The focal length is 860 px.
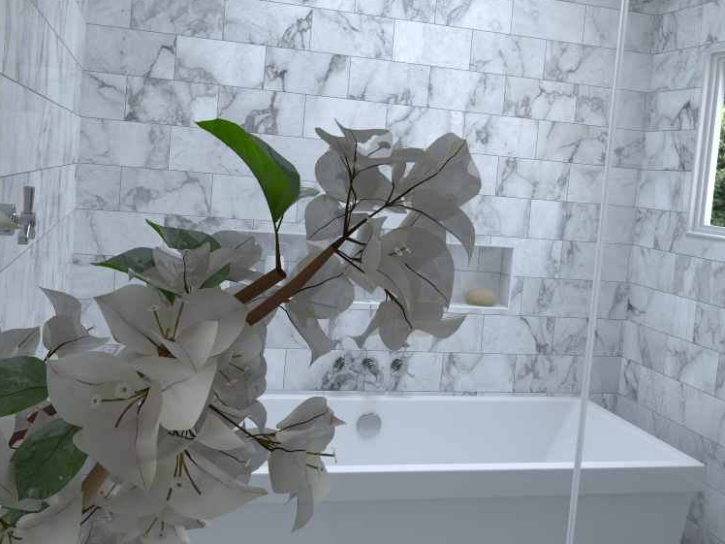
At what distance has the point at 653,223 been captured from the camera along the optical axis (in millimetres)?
5044

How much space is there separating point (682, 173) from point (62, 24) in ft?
12.1

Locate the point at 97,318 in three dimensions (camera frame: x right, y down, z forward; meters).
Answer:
(-1.55, 0.27, 5.11)

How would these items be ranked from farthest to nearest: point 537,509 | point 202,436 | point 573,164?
point 573,164, point 537,509, point 202,436

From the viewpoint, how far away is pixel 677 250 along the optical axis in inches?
190

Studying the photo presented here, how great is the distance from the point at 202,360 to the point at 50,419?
143mm

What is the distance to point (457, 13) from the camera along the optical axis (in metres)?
5.60

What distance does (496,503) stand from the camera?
387 cm

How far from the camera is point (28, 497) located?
0.39 meters

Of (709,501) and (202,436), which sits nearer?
(202,436)

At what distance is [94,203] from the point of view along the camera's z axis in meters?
5.33

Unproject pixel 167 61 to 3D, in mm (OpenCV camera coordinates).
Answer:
(-1262, -1361, 5550)

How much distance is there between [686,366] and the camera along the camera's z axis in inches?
175

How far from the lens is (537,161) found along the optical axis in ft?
17.4

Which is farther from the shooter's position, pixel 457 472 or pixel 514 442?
pixel 514 442

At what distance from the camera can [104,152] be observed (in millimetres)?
5406

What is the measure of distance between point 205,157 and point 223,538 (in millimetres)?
2427

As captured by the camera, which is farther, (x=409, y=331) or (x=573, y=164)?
(x=573, y=164)

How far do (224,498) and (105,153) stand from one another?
5.33 meters

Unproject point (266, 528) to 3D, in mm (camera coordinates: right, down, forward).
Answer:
(-436, 1160, 3979)

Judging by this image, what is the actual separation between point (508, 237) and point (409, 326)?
4.86m

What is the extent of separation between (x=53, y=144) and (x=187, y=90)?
106 centimetres

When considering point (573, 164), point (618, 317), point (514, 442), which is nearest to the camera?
point (514, 442)
